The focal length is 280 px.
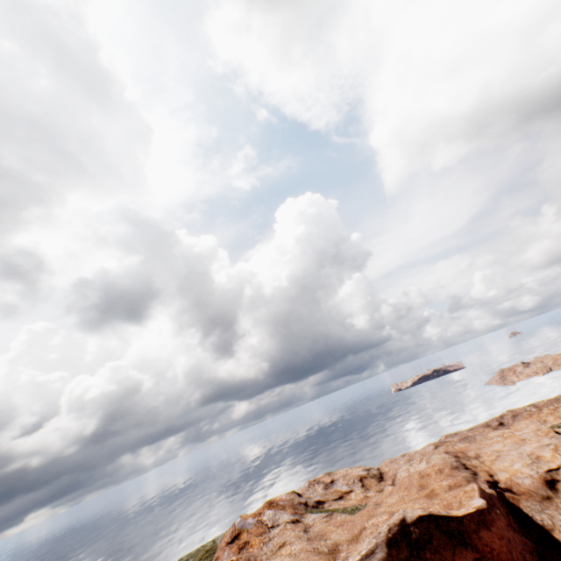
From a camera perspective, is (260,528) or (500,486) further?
(500,486)

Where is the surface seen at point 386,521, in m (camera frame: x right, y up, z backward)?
(7.34, -16.71, -19.48)

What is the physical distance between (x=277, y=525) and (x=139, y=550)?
8959cm

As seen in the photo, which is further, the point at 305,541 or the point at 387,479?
the point at 387,479

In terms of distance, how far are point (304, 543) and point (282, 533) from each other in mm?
2414

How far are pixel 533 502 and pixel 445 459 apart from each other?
9898mm

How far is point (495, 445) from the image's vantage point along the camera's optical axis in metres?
36.7

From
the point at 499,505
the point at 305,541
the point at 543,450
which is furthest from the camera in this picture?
the point at 543,450

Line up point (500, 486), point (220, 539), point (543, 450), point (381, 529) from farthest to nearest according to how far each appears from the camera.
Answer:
1. point (543, 450)
2. point (500, 486)
3. point (220, 539)
4. point (381, 529)

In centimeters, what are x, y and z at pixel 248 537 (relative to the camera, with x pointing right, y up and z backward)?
(-245, -1972, -2150)

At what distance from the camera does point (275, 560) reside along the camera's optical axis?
1719 centimetres

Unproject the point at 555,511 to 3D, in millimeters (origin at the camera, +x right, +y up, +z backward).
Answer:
(22747, -19119, -23219)

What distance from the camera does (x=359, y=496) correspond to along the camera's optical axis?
107ft

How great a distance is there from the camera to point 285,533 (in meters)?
20.2

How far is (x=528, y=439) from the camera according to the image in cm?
3588

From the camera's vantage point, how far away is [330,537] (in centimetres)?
1953

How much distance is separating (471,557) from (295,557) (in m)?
9.71

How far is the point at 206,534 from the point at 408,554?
81464mm

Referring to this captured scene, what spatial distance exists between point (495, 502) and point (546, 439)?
20884 mm

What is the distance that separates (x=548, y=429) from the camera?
37062mm

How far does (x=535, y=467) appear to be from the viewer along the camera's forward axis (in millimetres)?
28938

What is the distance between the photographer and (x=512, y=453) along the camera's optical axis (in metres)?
33.4

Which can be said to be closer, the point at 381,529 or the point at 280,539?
the point at 381,529
